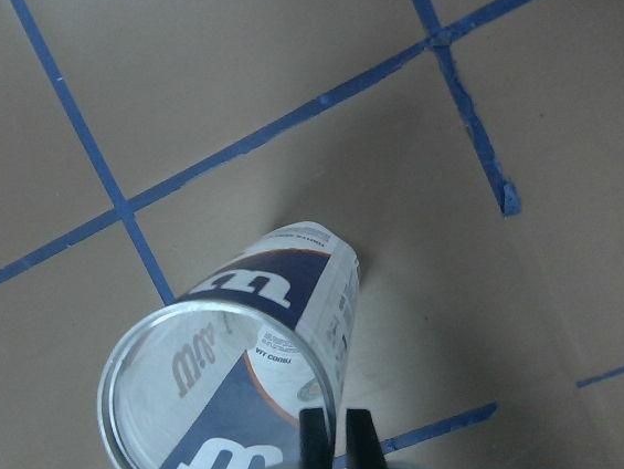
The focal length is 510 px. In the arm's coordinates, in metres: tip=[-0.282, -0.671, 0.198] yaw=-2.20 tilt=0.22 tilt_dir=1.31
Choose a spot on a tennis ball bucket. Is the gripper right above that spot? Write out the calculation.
Tennis ball bucket: at (207, 384)
Where the gripper would land: (372, 288)
Gap right in the image ≈ -0.063 m
Gap up in the image ≈ -0.009 m
Image right, in the arm's axes = (cos(yaw), sin(yaw)) = (cos(-2.20), sin(-2.20)) = (-0.589, -0.808)
Image up, in the arm's axes = (-sin(yaw), cos(yaw)) = (0.808, -0.589)
Move = gap right · image right + gap up · image up = -0.063 · (-0.589, -0.808) + (-0.009) · (0.808, -0.589) = (0.030, 0.056) m
Goal = tip + move = (-0.282, -0.671) + (0.030, 0.056) = (-0.252, -0.615) m
Distance to move = √(0.030² + 0.056²) = 0.064 m
Lined up (within 0.02 m)? 0.064 ≥ 0.02, so no
